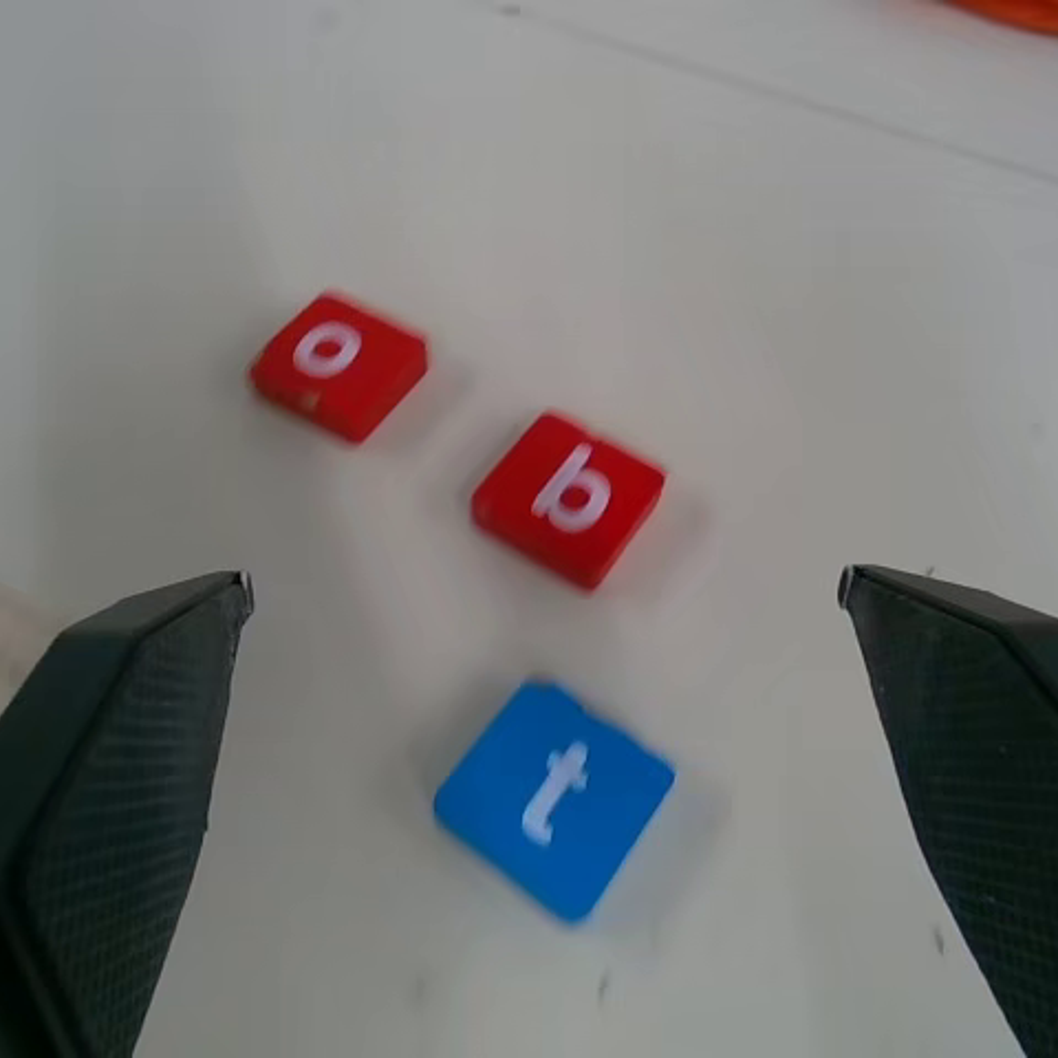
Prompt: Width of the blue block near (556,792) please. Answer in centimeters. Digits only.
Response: 3.1

